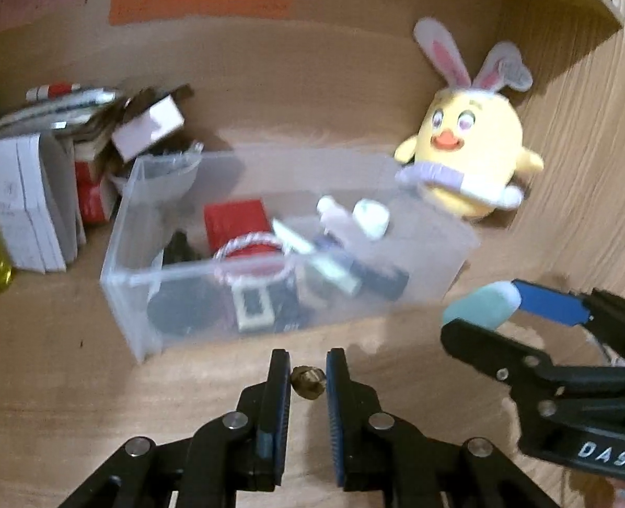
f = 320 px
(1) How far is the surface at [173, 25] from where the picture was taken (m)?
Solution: 0.262 metres
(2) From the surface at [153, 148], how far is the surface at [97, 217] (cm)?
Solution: 9.0 centimetres
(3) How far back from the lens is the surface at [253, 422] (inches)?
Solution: 3.0 inches
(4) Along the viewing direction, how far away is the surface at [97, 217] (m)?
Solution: 0.269 metres
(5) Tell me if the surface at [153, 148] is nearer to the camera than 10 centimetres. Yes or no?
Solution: no
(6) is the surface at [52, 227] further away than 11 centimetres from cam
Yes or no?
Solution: yes
